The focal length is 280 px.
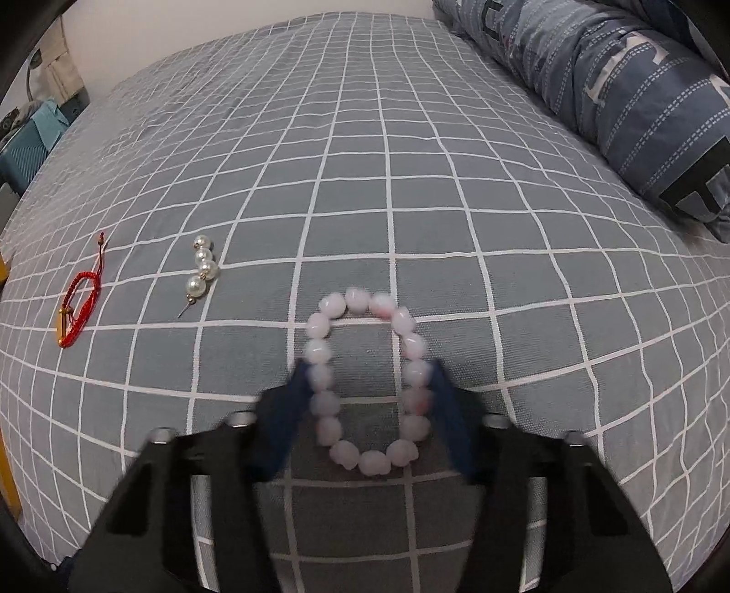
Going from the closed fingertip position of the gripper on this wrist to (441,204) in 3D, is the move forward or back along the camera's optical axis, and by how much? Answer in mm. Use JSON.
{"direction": "forward", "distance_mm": 40}

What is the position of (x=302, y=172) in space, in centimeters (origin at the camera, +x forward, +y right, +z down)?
(19.1, -5.3, -9.3)

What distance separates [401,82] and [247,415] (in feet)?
1.40

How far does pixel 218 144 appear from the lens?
0.762ft

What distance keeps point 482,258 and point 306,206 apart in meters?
0.11

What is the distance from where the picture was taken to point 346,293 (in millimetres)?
135

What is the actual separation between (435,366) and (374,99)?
1.036ft

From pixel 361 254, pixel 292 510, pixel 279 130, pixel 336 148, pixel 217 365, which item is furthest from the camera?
pixel 279 130

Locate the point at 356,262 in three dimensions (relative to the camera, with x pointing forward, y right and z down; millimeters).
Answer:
(145, -9, -18)

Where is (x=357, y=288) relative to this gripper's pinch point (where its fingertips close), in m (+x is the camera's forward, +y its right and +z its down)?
(0.007, -0.008, -0.041)

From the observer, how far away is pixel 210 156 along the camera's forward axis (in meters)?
0.22

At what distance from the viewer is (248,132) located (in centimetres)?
24.2

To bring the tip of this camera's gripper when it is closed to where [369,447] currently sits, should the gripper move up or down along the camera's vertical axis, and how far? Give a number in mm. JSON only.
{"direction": "down", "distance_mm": 23}

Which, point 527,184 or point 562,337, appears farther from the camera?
point 527,184

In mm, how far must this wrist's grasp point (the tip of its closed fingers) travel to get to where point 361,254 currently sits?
62

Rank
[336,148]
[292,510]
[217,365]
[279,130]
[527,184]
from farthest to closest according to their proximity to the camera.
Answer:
[279,130], [336,148], [527,184], [217,365], [292,510]

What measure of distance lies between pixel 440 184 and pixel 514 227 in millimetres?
59

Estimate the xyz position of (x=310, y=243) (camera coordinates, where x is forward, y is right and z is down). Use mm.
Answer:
(152, -35, -30)

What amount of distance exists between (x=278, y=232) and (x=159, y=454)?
0.13m

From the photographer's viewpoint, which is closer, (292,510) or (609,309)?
(292,510)

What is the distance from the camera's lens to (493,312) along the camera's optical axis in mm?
128

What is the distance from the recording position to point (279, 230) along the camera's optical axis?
158mm

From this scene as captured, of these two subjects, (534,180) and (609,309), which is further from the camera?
(534,180)

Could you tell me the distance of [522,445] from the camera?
0.205 ft

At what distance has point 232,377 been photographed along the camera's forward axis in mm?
113

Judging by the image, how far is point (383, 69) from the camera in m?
0.35

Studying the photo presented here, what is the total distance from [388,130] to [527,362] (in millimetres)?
226
